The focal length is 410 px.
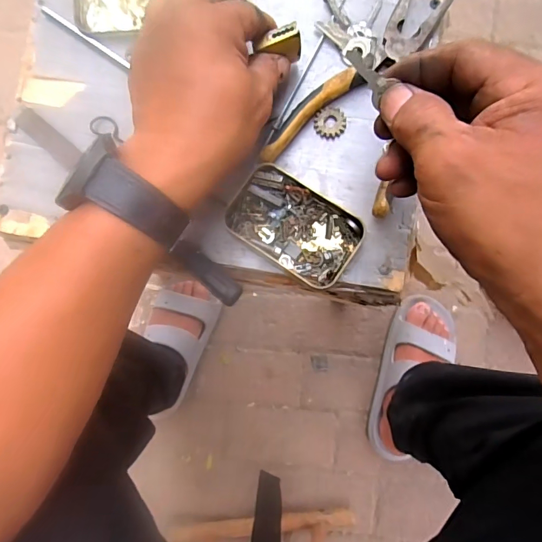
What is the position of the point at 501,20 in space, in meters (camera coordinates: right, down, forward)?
(0.418, -0.454, 0.743)

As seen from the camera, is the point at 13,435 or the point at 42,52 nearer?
the point at 13,435

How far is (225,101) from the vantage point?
0.226 metres

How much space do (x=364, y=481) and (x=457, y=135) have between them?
2.271 ft

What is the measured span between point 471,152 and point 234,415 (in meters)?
0.662

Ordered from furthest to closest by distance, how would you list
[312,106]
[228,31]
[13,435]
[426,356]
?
[426,356], [312,106], [228,31], [13,435]

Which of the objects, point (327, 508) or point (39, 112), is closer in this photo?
point (39, 112)

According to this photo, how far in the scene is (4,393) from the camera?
18.7 centimetres

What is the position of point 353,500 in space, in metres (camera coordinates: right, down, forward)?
(0.144, 0.401, 0.715)

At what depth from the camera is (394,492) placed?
27.61 inches

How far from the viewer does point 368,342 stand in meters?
0.730

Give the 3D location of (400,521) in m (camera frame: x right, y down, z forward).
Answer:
(0.220, 0.425, 0.695)

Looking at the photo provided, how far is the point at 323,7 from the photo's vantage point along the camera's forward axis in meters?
0.323

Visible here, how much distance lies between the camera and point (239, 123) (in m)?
0.232

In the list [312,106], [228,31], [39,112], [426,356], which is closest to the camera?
[228,31]

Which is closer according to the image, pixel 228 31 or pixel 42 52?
pixel 228 31

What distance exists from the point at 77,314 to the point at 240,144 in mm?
128

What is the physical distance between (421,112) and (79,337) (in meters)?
0.200

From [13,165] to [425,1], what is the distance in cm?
34.9

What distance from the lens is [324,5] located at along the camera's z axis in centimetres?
32.2

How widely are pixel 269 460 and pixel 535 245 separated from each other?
671 mm

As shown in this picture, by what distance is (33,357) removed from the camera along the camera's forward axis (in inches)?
7.61

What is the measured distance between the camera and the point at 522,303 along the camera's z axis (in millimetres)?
181
